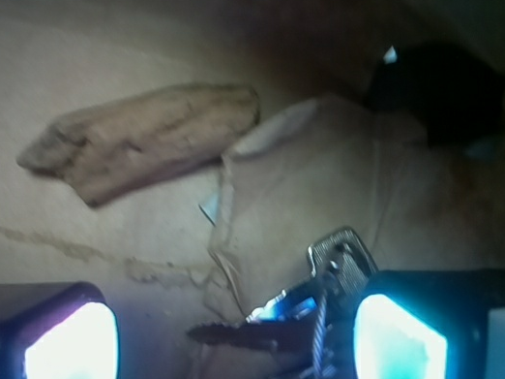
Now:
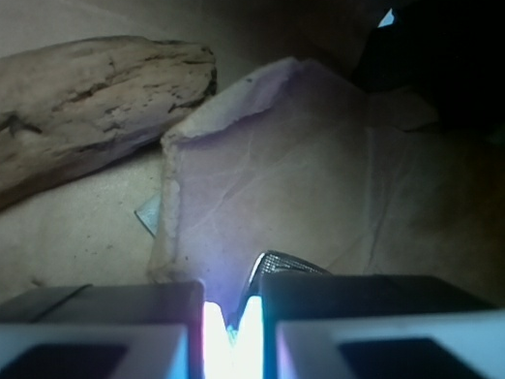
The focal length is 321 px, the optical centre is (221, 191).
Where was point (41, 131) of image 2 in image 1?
[141, 150]
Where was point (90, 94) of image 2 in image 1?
[174, 126]
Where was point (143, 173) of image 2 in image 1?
[204, 178]
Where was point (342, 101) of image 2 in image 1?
[353, 120]
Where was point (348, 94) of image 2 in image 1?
[358, 115]
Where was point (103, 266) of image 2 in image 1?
[177, 243]
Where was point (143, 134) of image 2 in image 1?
[207, 152]
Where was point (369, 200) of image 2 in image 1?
[374, 197]
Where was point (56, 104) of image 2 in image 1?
[152, 132]
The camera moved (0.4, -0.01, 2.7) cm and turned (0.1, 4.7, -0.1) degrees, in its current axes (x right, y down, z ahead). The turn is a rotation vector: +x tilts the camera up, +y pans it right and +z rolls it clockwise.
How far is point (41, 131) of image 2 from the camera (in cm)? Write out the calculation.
In image 1: (141, 150)
Lens distortion: too large to triangulate
Estimated depth ≈ 5.3 cm
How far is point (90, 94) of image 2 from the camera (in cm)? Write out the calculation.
In image 1: (174, 126)
Lens distortion: small
Corrected for the turn = (174, 126) rotated by (-0.1, -4.7, 0.1) degrees = (147, 125)
Parallax in x = 147 − 90 = 57 px
Pixels from centre = 147 − 221 = -74 px
Depth = (focal length × move right − pixels from centre × move ahead) ÷ parallax = (321 × 0.4 − (-74) × 2.7) ÷ 57 = (128.4 − (-199.8)) ÷ 57 = 328.2 ÷ 57 = 5.8 cm
